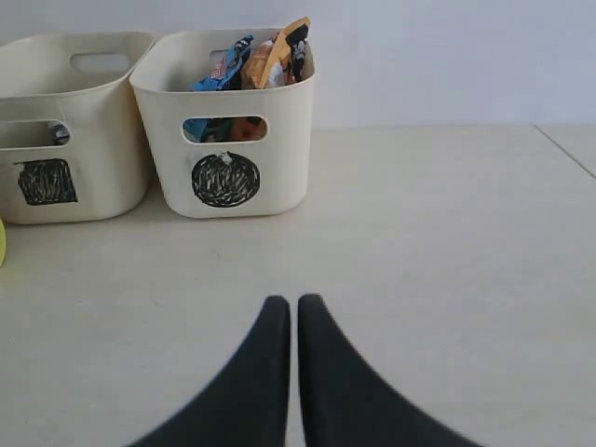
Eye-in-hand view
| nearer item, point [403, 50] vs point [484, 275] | point [484, 275] |
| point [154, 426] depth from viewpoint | 29.0 centimeters |
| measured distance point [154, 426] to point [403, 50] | 52.3 centimeters |
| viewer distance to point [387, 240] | 44.4 centimeters |
